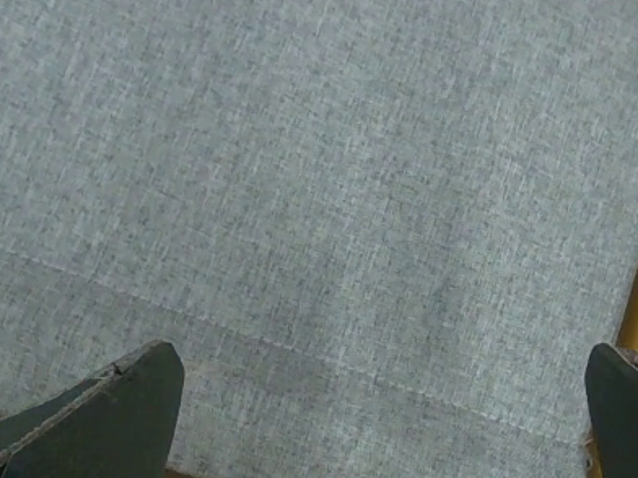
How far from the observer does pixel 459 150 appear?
0.250m

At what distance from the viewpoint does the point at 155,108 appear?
0.815ft

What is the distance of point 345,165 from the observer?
0.816 feet

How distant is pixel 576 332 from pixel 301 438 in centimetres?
10.5

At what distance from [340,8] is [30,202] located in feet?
0.407

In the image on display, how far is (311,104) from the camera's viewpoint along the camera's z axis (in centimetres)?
25.0

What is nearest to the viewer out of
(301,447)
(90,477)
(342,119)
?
(90,477)

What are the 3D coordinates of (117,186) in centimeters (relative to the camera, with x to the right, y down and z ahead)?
(-6.6, -1.7, 24.5)

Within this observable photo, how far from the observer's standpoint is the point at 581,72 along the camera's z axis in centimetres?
25.6

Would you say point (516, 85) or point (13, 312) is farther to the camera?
point (516, 85)

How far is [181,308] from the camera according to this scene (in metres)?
0.240

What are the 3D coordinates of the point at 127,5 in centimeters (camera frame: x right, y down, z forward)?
(-6.4, -7.9, 25.2)

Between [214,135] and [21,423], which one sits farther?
[214,135]

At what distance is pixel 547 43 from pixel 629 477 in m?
0.181

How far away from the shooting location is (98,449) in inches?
4.24

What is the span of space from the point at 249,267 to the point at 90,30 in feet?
0.316

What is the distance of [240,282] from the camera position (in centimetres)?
24.2

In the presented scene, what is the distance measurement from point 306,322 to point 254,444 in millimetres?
43

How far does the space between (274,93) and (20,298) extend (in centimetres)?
10.6

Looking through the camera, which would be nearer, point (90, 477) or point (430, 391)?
point (90, 477)

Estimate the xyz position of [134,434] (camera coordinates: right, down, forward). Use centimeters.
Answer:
(-3.1, 3.3, 12.1)

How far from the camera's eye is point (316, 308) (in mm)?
242

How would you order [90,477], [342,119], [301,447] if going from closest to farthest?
[90,477]
[301,447]
[342,119]
